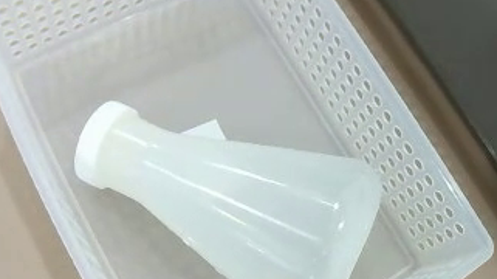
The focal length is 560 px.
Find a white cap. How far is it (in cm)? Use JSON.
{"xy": [112, 110], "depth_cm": 30.9}
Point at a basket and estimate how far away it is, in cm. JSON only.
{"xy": [225, 31], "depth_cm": 39.9}
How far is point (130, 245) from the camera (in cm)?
34.2
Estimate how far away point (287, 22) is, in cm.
39.1
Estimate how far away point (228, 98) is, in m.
0.387
